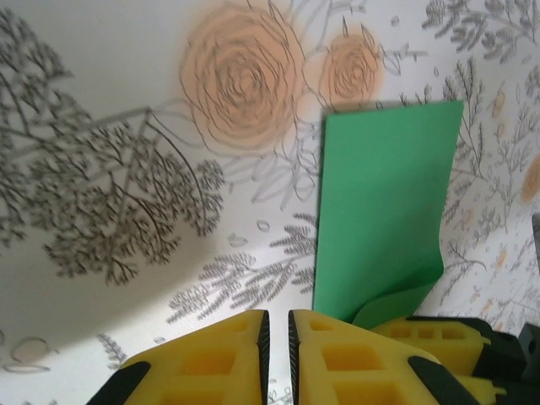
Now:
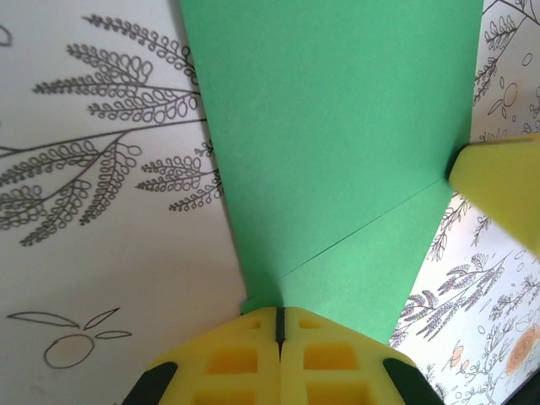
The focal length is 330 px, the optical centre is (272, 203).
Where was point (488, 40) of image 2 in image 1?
[455, 192]
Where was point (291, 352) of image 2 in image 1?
on the gripper
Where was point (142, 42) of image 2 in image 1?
[309, 221]
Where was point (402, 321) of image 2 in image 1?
hidden
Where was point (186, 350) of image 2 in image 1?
on the gripper
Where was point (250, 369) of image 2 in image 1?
on the gripper
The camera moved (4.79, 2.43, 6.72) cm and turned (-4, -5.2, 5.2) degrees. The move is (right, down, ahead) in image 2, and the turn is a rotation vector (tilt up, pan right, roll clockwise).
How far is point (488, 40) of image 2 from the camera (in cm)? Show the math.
Match in image 1: (455, 192)
Lens distortion: small
With the camera's turn undone = (455, 192) rotated by (4, 5.2, -5.2) degrees = (495, 148)
Shift in y = 148 - 40 = 108 px
Pixels from centre = 148 - 203 = -55 px
Depth = (focal length · move down - pixels from centre · move ahead) / shift = (330 · 2.43 - (-55) · 6.72) / 108 = (801.9 - (-369.6)) / 108 = 1171.5 / 108 = 10.8 cm
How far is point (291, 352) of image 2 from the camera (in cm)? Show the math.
Match in image 1: it moves with the camera, so can't triangulate
Depth by eye ≈ 6.6 cm
